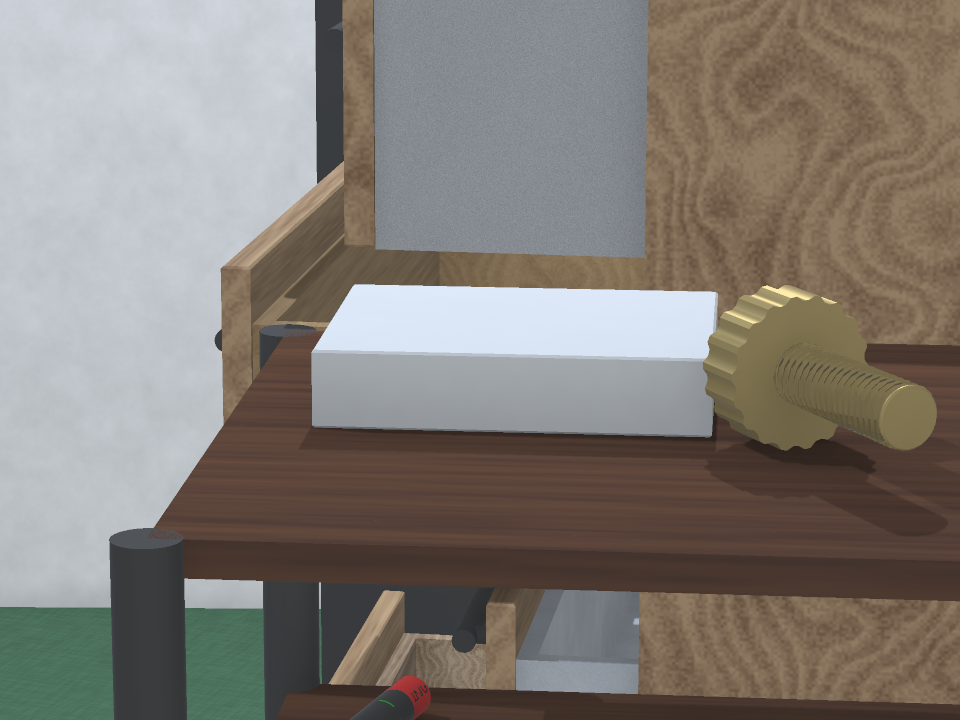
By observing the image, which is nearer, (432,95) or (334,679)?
(432,95)

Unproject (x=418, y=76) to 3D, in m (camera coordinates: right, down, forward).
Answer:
(-0.024, -0.110, 1.196)

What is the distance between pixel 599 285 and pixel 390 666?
0.232 metres

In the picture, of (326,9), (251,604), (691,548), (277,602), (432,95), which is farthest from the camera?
(251,604)

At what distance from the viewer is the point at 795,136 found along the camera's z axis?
1168mm

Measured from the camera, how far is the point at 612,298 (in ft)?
3.377

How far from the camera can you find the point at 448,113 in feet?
3.930

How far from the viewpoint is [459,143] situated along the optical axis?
1.200 metres

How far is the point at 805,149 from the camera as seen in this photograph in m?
1.169

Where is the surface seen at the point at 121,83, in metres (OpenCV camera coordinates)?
(-0.501, -0.387, 4.308)

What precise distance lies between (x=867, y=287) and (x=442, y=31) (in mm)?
191

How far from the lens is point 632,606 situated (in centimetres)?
163.7

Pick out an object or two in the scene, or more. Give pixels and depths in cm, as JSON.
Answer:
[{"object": "box", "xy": [516, 361], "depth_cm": 94.9}]

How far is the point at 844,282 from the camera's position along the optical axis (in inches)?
46.38

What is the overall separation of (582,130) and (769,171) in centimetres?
7.5

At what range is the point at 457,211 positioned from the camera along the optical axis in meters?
1.206

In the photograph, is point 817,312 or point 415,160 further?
point 415,160

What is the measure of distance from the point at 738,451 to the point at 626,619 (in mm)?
690
